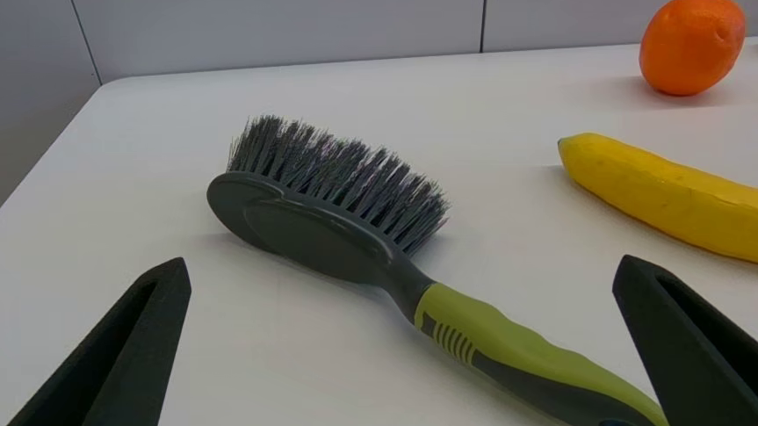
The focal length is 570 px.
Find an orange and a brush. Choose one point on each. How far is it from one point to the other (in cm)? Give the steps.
Orange: at (692, 43), depth ≈ 44.2 cm
Brush: at (317, 197), depth ≈ 31.3 cm
Offset in the image plane ≈ 31.8 cm
Depth offset = 44.2 - 31.3 = 12.9 cm
Distance = sqrt(offset in the image plane^2 + depth offset^2) = sqrt(31.8^2 + 12.9^2) = 34.3 cm
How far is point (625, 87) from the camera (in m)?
0.504
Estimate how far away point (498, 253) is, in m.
0.328
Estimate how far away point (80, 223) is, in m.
0.379
